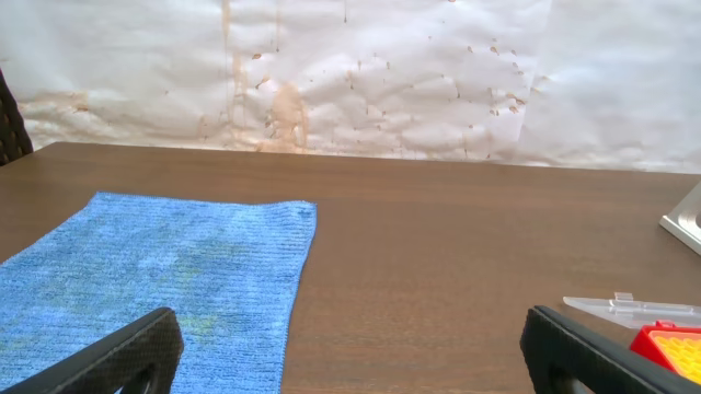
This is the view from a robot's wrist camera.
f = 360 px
> how far ahead of the gripper tips is the cloth near (145, 253) along its axis
(in centimetres) Answer in JSON.
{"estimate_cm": 22.2}
> Give the horizontal offset in the image from the fingertips to the cloth near (145, 253). (in centimetres) Answer in JSON. Positive means right.
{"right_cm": -22.3}
